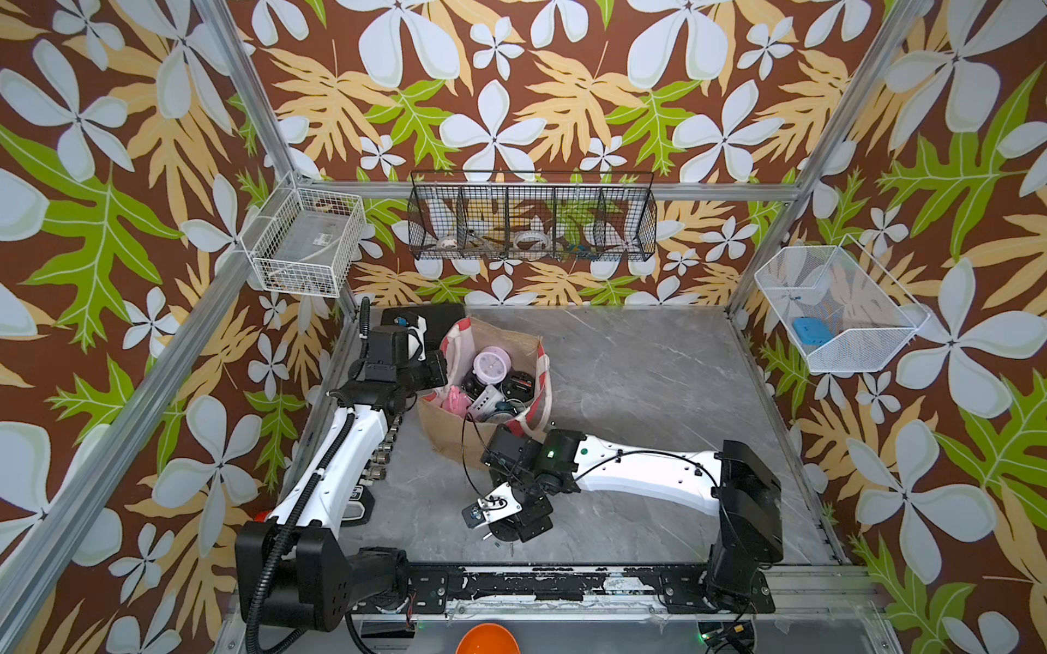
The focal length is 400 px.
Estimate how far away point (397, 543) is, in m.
0.813
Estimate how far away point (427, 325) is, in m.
0.770
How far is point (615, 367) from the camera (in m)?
1.087
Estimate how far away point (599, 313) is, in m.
1.224
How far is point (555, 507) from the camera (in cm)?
85.8
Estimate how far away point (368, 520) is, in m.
0.837
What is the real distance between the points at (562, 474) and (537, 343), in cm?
35.1
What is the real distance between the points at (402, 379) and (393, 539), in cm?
38.1
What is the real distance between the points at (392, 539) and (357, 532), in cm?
7.7
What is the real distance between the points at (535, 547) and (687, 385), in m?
0.569
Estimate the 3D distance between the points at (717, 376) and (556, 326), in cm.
46.0
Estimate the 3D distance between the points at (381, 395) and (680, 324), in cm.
93.2
